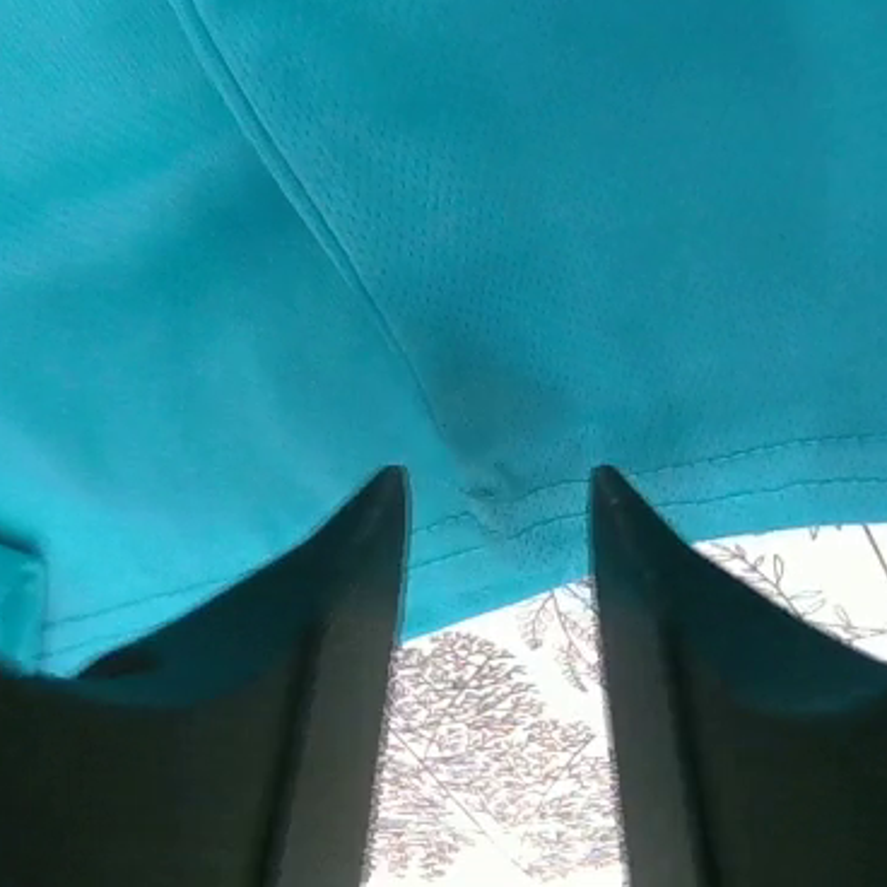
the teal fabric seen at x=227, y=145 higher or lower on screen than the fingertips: higher
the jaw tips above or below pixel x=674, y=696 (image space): above
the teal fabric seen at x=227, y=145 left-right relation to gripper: left
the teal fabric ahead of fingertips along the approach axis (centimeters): 2.9
